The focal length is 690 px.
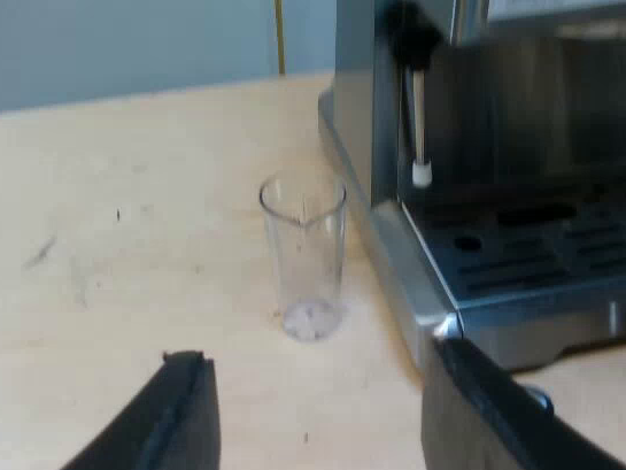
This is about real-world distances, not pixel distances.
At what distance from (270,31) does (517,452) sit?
122.1 cm

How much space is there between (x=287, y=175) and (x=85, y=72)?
0.90 meters

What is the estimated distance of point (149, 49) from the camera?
1.20m

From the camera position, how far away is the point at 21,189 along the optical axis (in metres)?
0.62

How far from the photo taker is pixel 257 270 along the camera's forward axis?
1.727ft

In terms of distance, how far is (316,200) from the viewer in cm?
43.6

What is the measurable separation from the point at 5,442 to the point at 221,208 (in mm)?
248

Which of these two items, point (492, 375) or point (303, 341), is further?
point (303, 341)

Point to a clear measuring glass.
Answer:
(303,255)

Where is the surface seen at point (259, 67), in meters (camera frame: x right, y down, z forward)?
(-0.098, -0.304, 1.264)

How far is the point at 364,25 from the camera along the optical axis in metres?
0.45

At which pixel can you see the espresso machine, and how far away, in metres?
(503, 174), 0.504 metres

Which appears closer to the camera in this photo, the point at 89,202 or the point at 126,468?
the point at 126,468

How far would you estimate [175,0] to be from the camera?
3.805ft

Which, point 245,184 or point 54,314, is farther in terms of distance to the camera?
point 245,184

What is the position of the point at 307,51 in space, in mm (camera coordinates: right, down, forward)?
(-11, -336, 1277)

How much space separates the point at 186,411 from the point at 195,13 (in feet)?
3.84

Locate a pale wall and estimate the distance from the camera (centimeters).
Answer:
(102, 14), 115.6 centimeters

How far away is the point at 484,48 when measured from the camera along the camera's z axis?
0.44 meters

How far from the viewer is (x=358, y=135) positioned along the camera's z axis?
1.652 feet
